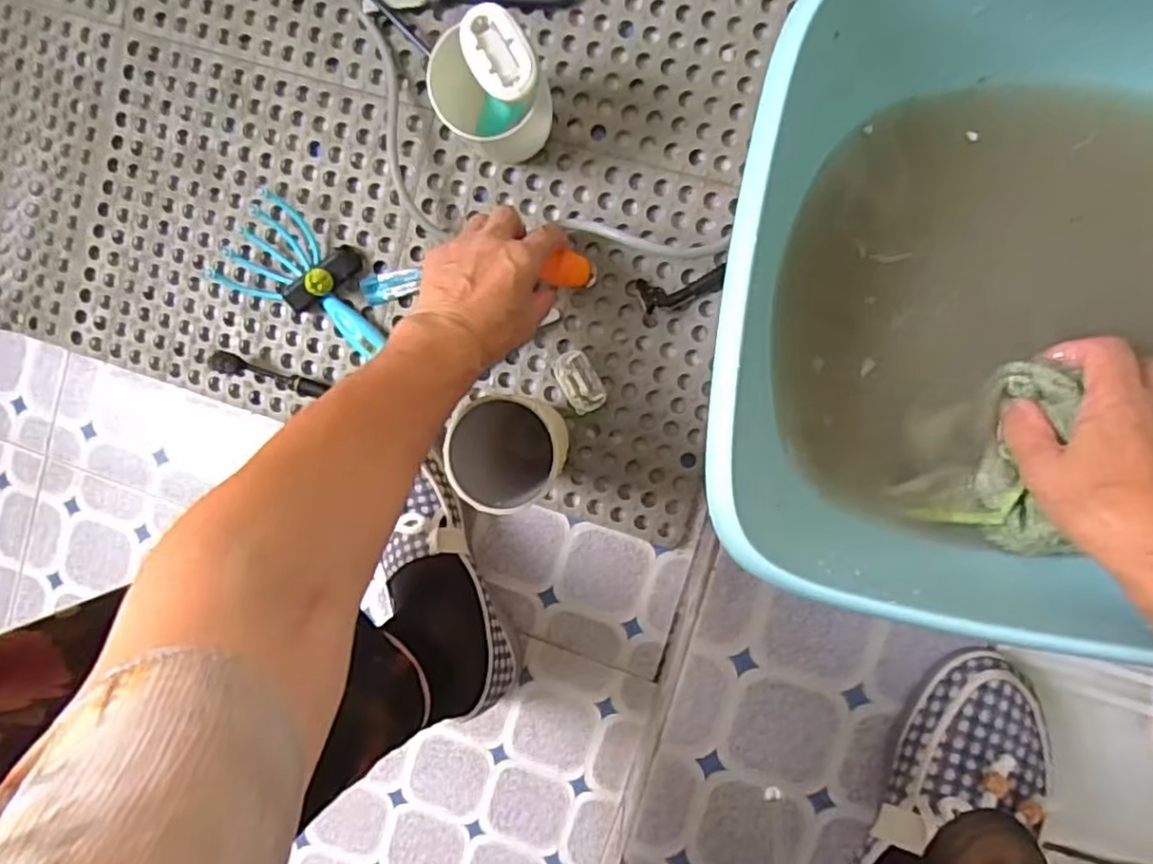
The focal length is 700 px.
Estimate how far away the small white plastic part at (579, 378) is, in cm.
56.1
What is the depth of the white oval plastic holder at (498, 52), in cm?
42.9
